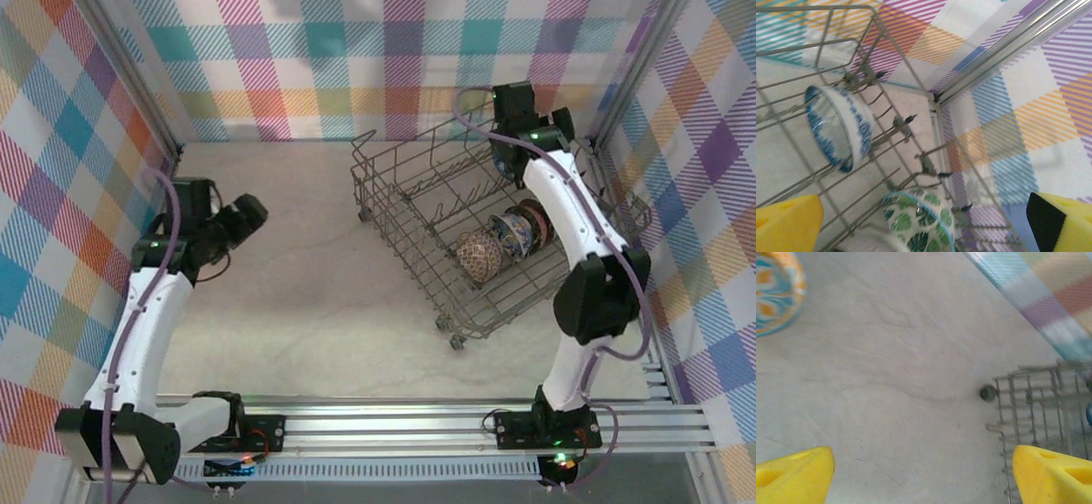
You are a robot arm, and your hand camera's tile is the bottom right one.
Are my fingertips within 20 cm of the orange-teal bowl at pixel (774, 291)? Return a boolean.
False

